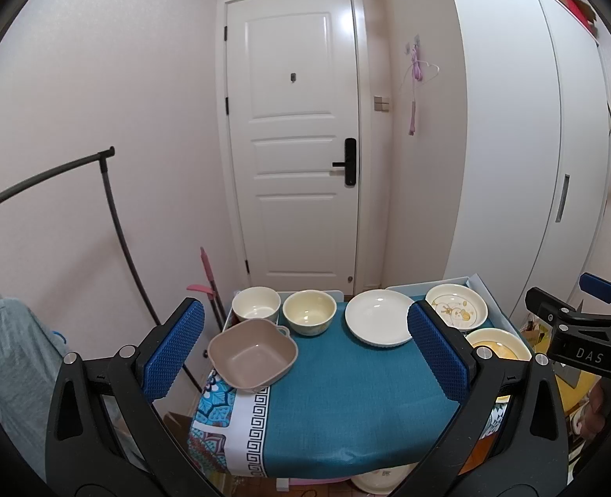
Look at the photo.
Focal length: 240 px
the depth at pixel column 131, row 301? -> ~536 millimetres.
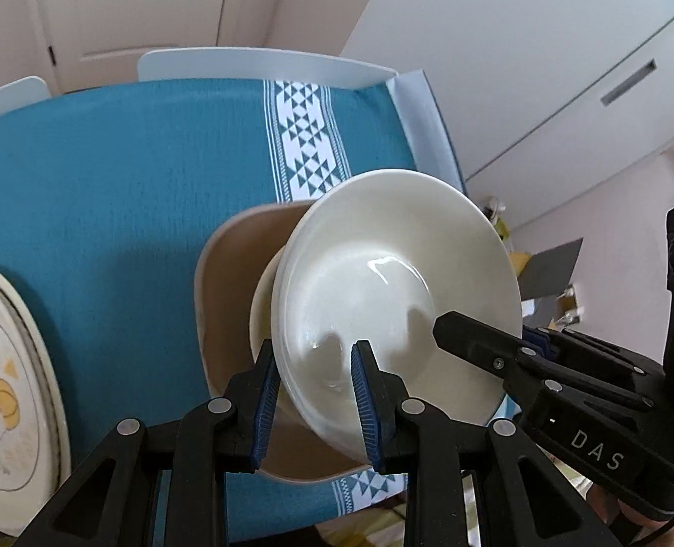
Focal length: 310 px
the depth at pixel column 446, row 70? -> ~366 millimetres.
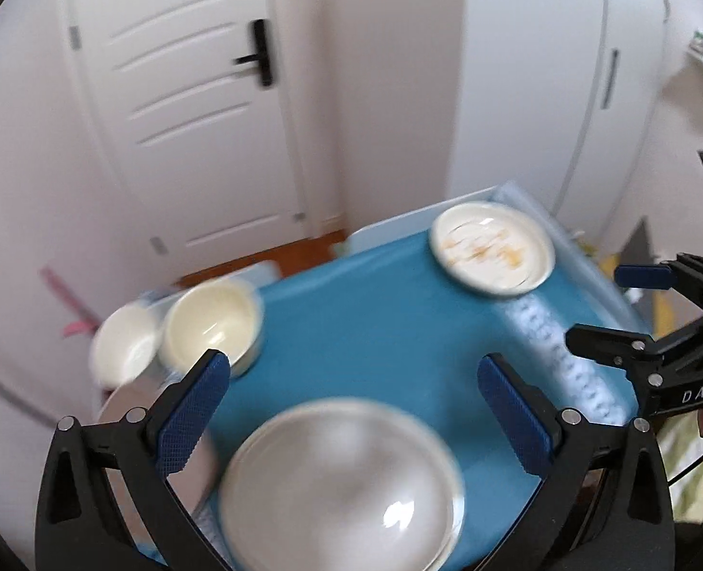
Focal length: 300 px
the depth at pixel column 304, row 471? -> ~200 millimetres.
